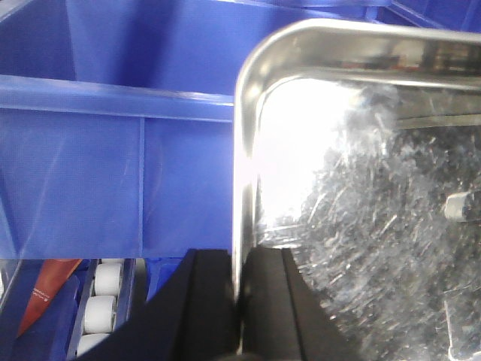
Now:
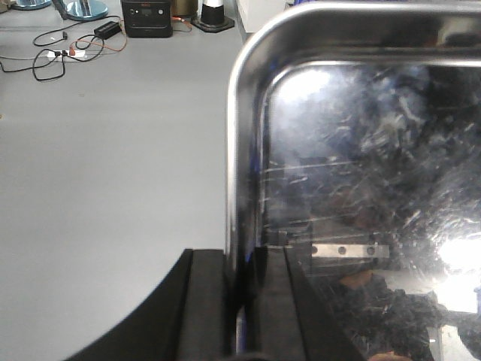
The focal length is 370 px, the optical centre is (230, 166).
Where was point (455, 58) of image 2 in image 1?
[424, 78]
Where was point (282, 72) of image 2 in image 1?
[274, 85]
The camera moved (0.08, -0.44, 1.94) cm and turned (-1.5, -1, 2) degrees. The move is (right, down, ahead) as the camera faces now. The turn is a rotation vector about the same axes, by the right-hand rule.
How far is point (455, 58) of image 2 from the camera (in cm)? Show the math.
Match in image 1: (424, 78)
Lens distortion: small
Without the rotation = (424, 78) rotated by (1.5, 1, -2) degrees = (430, 60)
Shift in x = 430 − 455 = -25 px
Pixels from centre = 430 − 230 = 200 px
Depth = (focal length × move right − pixels from centre × move ahead) ÷ shift = (370 × 0.08 − 200 × 1.94) ÷ (-25) = (29.6 − 388) ÷ (-25) = -358.4 ÷ (-25) = 14.3 cm
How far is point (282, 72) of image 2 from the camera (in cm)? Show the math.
Match in image 1: (274, 85)
Lens distortion: small
Without the rotation = (274, 85) rotated by (1.5, 1, -2) degrees = (278, 73)
Shift in x = 278 − 282 = -4 px, too small to triangulate
Estimated depth ≈ 14.5 cm
